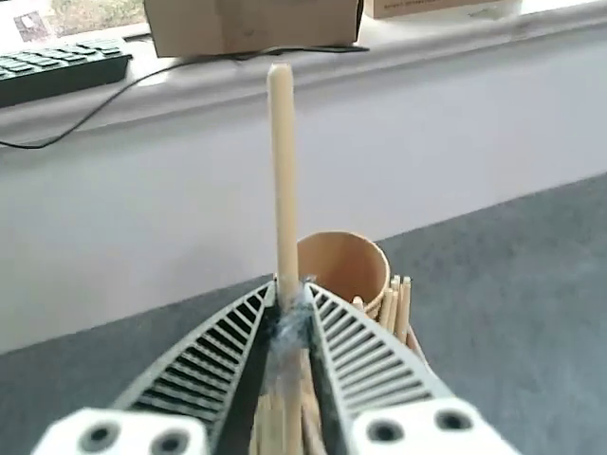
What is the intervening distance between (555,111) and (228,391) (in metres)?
0.60

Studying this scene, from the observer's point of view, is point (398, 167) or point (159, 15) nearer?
point (159, 15)

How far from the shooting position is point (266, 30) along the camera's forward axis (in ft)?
1.21

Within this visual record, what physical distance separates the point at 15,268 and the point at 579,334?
22.45 inches

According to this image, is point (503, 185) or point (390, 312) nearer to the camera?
point (390, 312)

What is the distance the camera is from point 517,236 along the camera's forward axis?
0.55 m

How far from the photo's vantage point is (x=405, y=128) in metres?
0.49

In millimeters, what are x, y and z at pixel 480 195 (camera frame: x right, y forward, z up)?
(241, 587, 42)

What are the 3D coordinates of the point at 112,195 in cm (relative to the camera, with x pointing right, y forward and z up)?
(-18.9, 42.5, 3.0)

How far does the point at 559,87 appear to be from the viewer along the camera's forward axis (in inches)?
21.00

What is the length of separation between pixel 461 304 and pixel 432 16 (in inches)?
12.08

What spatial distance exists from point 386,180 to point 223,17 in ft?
0.86

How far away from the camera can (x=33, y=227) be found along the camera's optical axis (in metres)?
0.42

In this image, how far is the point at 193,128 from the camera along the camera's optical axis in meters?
0.41

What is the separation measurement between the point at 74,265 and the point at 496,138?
1.693ft

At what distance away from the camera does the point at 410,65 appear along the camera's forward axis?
1.479 feet

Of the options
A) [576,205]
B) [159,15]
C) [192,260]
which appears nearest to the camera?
[159,15]

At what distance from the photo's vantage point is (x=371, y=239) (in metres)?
0.57

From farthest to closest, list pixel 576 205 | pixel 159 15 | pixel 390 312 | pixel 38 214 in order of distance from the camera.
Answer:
pixel 576 205
pixel 38 214
pixel 159 15
pixel 390 312

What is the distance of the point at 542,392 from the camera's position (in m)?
0.39

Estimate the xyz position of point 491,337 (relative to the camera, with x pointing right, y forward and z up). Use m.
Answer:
(0.190, 0.436, -0.113)

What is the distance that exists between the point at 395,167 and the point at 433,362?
22.7 centimetres
